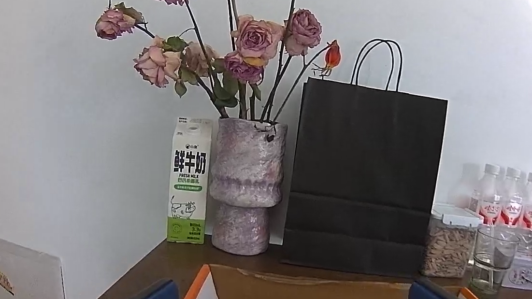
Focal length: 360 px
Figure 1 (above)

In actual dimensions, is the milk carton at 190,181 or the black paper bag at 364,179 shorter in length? the milk carton
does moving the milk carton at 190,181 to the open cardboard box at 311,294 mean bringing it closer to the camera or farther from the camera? closer
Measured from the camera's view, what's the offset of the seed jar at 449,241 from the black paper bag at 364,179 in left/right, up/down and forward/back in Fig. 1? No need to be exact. right 166 mm, down 114 mm, forward 11 mm
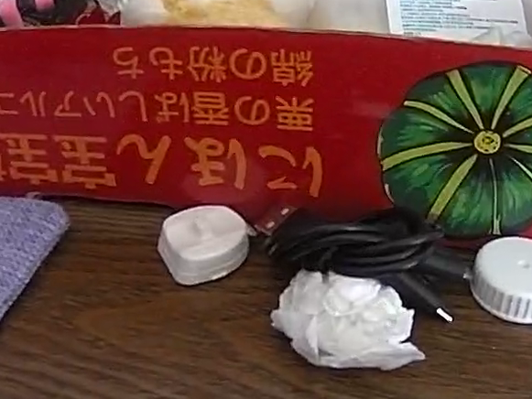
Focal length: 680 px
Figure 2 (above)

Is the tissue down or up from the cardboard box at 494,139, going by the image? down
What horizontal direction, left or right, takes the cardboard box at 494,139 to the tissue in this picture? left
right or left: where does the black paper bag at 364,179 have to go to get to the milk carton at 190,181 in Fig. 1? left
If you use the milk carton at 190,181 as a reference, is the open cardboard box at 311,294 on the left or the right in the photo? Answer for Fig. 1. right
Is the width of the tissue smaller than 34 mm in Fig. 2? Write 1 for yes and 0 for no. 1
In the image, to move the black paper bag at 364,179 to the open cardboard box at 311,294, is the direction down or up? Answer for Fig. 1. down
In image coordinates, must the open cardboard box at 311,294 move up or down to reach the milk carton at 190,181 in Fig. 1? up
